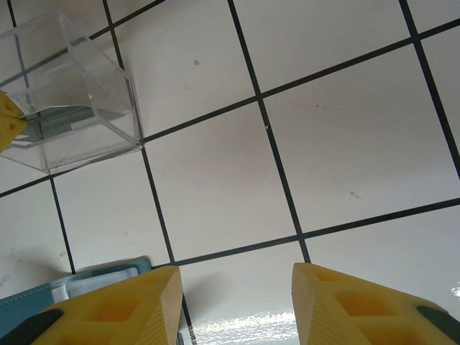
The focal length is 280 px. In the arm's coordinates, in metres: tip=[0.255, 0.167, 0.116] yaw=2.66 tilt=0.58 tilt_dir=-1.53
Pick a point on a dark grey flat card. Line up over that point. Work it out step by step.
Dark grey flat card: at (65, 118)
Going straight down, the gripper lands at: (283, 229)
Offset right in the picture ≈ -0.166 m
Offset up in the picture ≈ 0.086 m
Picture right, in the arm's axes = (cos(yaw), sin(yaw)) = (cos(2.66), sin(2.66)) = (-0.886, 0.463)
Picture up, in the arm's axes = (-sin(yaw), cos(yaw)) = (-0.463, -0.886)
Move = offset right * picture right + offset up * picture up = -0.166 * (-0.886, 0.463) + 0.086 * (-0.463, -0.886) = (0.107, -0.153) m
Goal = tip + move = (0.255, 0.167) + (0.107, -0.153) = (0.362, 0.014) m
Length of the move = sqrt(0.107^2 + (-0.153)^2) = 0.187 m
Lined up already (within 0.02 m)? 0.187 >= 0.02, so no
